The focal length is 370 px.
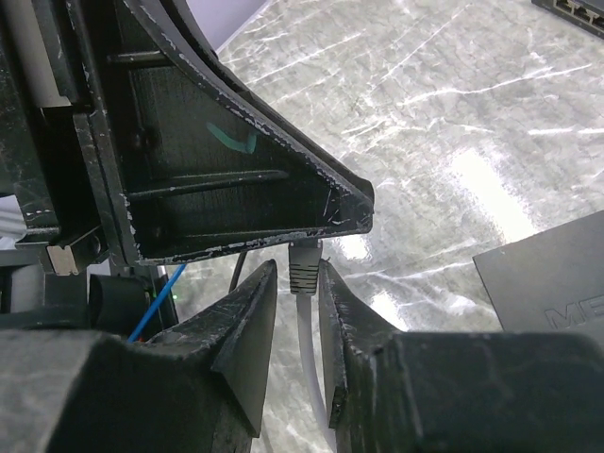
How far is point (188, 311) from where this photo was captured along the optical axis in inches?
15.48

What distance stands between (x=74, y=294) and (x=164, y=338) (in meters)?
0.30

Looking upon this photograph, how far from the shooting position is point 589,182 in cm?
23.6

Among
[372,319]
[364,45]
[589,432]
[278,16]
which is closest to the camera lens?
[589,432]

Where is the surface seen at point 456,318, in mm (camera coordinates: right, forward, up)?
(103, 258, -66)

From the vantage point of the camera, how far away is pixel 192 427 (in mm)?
61

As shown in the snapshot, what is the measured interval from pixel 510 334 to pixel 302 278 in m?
0.12

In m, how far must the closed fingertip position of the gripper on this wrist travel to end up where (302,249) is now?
0.009

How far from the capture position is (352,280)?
0.998 ft

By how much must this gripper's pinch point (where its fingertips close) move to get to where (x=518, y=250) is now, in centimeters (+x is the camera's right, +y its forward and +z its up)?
(13.4, 7.6, 0.3)

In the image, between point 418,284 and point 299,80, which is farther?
point 299,80

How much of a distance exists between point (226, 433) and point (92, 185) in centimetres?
8.0

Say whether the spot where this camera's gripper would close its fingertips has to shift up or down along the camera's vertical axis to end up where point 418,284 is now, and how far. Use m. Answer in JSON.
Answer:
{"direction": "down", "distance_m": 0.026}

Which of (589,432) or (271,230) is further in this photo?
(271,230)

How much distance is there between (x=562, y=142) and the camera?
0.25 meters

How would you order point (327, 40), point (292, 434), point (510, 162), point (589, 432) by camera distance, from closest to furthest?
point (589, 432)
point (510, 162)
point (292, 434)
point (327, 40)

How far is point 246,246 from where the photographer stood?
0.13 meters

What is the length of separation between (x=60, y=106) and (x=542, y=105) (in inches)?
11.30

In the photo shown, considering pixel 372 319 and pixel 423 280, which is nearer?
pixel 372 319

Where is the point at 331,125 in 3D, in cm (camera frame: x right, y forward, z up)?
(2.1, 34.9, 9.3)

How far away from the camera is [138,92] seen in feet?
0.37

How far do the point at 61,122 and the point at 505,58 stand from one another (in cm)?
29.8

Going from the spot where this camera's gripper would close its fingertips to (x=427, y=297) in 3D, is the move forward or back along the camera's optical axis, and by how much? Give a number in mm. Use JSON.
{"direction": "forward", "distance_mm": 122}

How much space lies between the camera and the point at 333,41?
0.37 meters

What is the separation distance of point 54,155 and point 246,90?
6.5 centimetres

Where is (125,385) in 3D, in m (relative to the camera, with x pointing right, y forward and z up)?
(-0.021, 0.041, -0.018)

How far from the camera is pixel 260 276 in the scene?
126 millimetres
